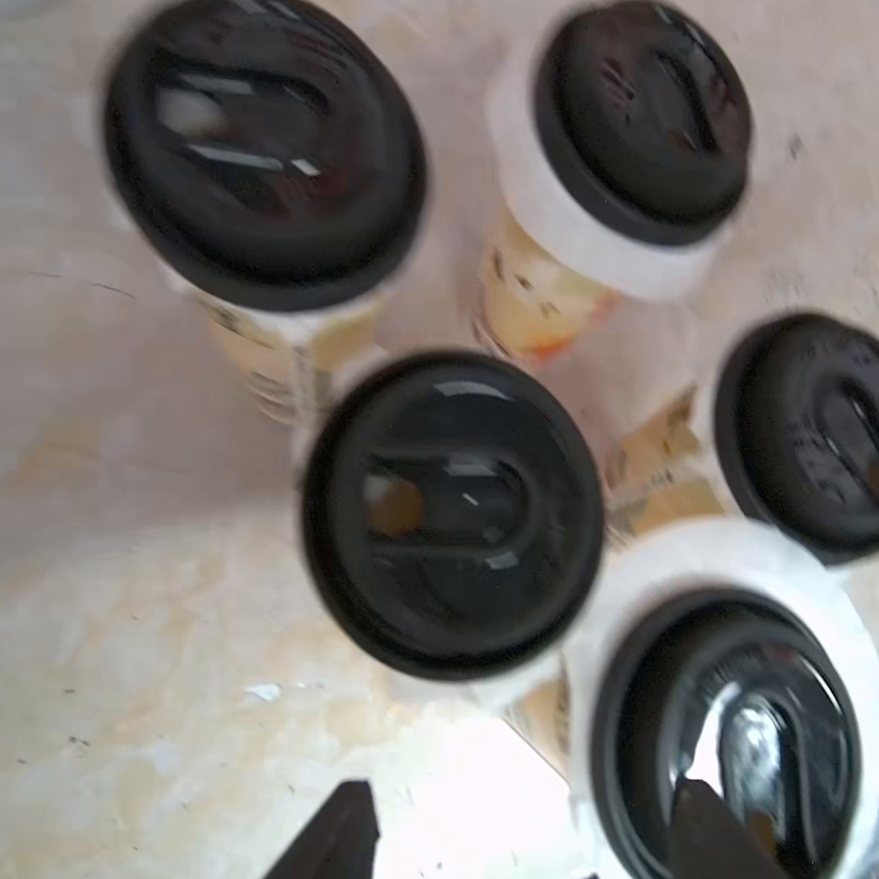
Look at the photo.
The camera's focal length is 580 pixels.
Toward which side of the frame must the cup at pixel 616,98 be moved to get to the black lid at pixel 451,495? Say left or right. Left.
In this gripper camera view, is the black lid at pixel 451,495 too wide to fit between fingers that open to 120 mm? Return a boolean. False
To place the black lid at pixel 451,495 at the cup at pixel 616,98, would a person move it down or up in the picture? Up.
